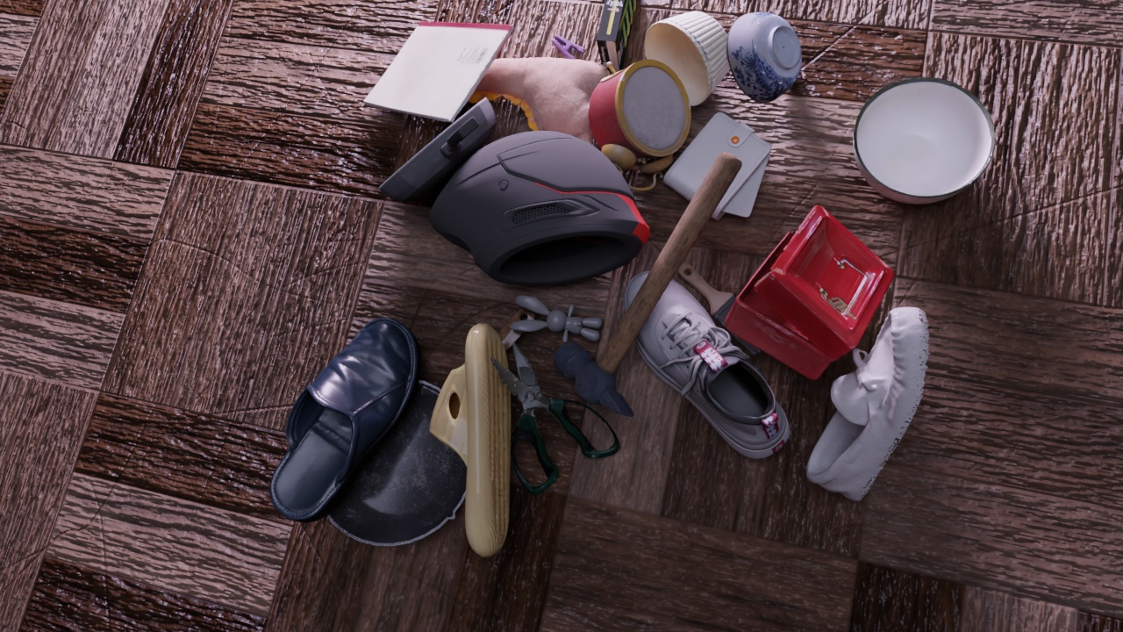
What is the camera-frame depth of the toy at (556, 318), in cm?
99.6
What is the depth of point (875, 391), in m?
0.794
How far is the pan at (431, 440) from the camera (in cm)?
99.8
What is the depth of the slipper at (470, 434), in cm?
92.1
